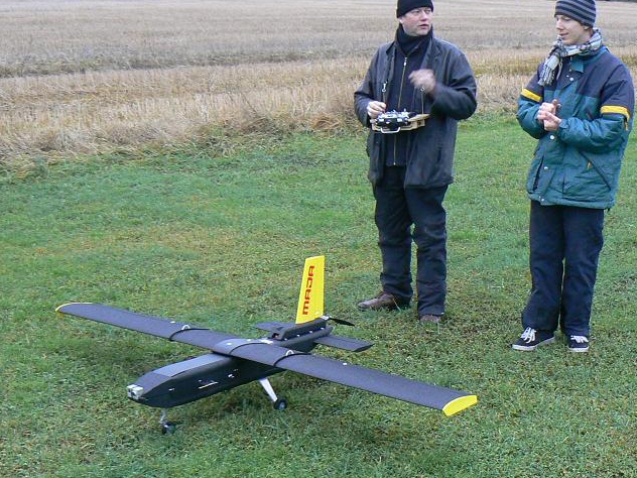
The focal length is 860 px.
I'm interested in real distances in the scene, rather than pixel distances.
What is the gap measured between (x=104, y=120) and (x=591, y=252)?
9.34m

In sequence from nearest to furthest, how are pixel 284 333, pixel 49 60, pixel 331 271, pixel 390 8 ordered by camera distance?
1. pixel 284 333
2. pixel 331 271
3. pixel 49 60
4. pixel 390 8

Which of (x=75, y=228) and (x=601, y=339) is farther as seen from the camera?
(x=75, y=228)

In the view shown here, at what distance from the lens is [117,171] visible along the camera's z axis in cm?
1072

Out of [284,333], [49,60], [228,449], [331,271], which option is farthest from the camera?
[49,60]

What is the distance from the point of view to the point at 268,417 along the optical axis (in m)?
4.57

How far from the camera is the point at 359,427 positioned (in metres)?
4.46

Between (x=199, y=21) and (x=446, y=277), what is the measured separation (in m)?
40.6

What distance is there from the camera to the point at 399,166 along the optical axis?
6045 mm

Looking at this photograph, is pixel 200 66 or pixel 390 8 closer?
pixel 200 66

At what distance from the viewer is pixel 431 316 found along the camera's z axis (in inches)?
237

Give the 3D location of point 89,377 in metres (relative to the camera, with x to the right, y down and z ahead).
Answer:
(-1.34, 0.81, 5.12)

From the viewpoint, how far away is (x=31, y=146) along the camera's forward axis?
11.3 metres

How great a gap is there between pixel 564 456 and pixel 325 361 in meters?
1.30

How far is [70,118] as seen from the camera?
13291mm

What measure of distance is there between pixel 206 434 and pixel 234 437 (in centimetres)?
15

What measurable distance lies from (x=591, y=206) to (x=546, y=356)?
0.97m

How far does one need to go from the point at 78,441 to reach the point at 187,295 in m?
2.30

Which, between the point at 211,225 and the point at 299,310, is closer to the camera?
the point at 299,310

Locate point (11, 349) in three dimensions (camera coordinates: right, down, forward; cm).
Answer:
(-193, 69, 555)

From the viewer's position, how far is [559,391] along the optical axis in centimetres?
478

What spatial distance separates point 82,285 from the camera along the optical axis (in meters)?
6.85

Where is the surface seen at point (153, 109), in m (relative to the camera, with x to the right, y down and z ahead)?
(-2.62, -2.06, 13.80)
